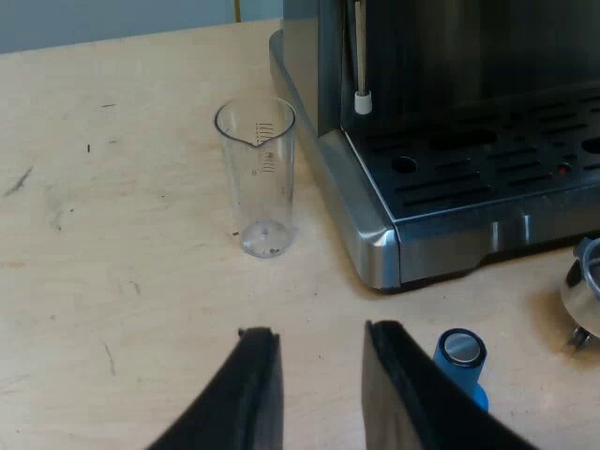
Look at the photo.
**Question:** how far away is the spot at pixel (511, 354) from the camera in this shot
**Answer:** 0.375 m

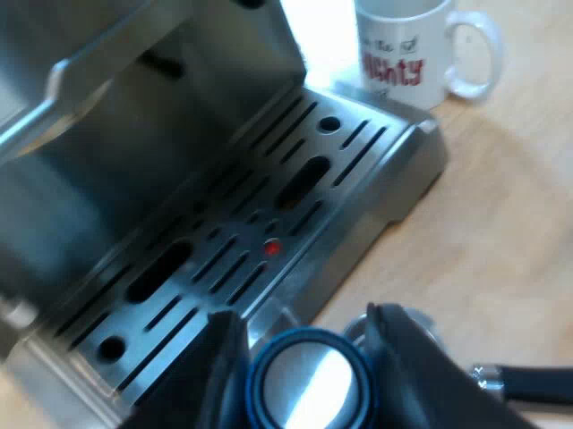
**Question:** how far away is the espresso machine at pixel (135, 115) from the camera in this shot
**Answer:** 0.346 m

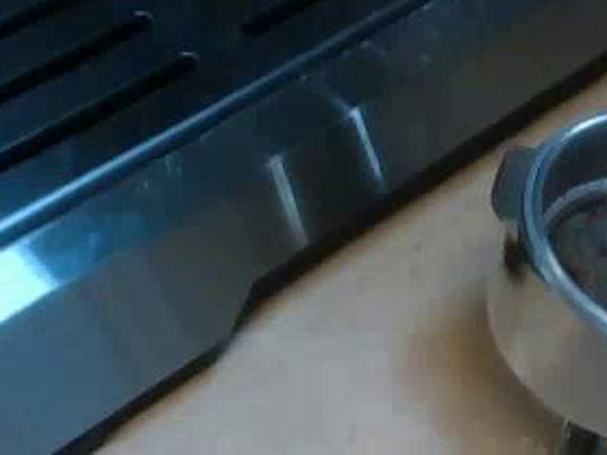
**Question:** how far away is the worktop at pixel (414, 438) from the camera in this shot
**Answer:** 0.285 m

